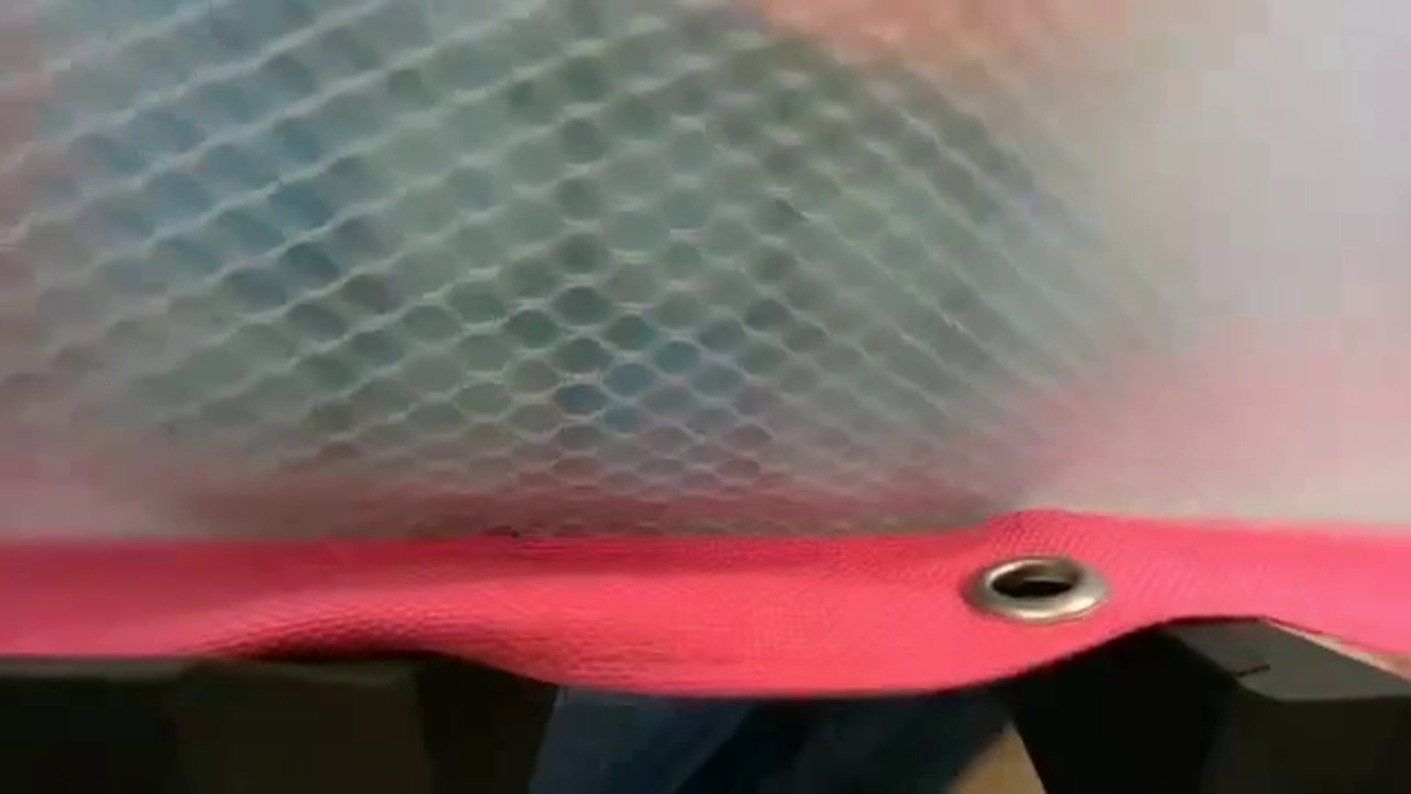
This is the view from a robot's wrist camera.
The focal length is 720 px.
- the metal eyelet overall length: 0.6 inches.
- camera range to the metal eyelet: 2.9 inches.
